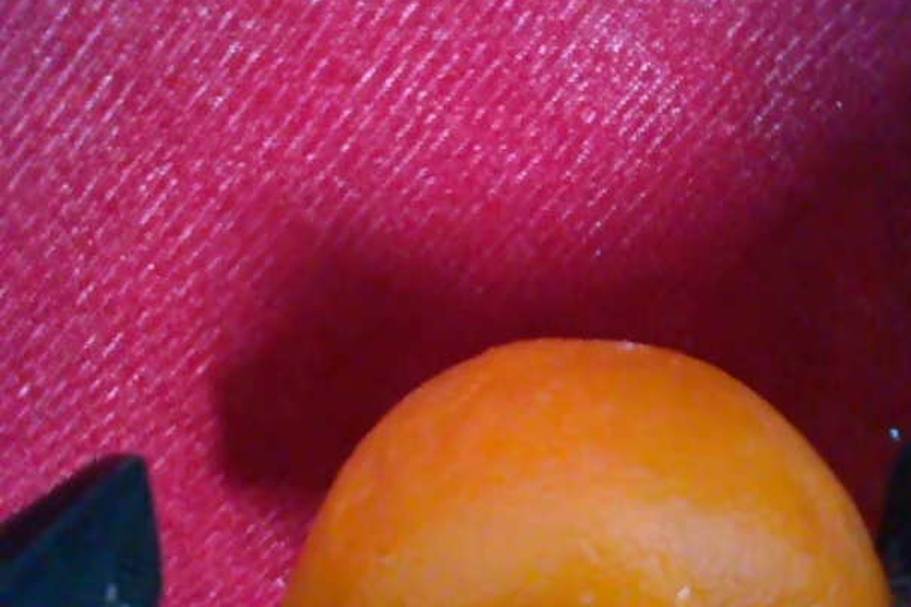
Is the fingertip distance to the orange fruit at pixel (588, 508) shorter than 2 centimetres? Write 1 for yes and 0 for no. 0
